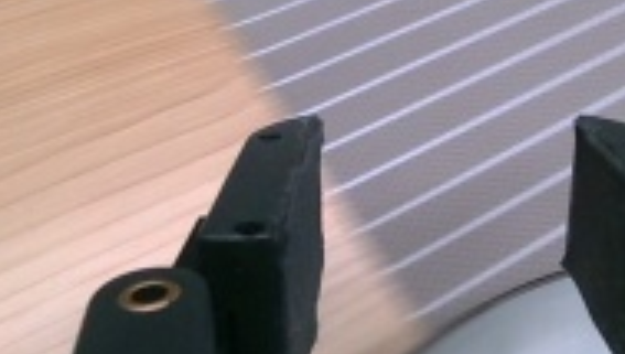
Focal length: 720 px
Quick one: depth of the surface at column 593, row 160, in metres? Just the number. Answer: 0.092
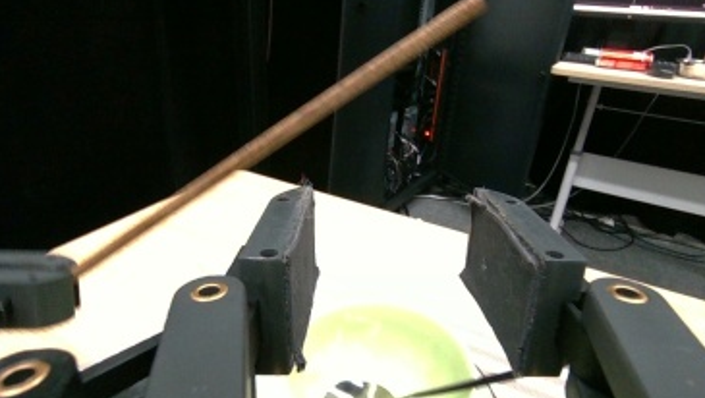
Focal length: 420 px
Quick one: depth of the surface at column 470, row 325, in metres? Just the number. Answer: 0.397
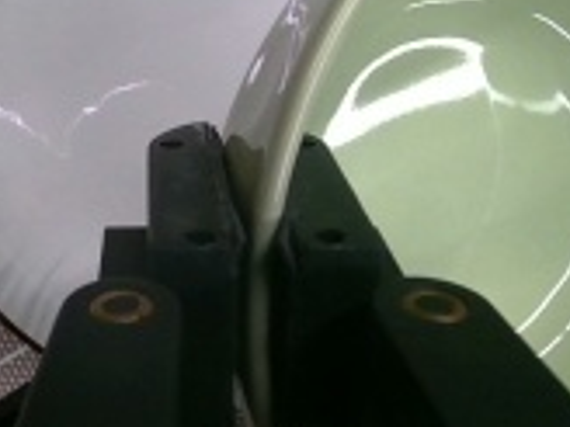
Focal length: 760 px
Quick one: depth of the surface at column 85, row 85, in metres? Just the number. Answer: 0.207
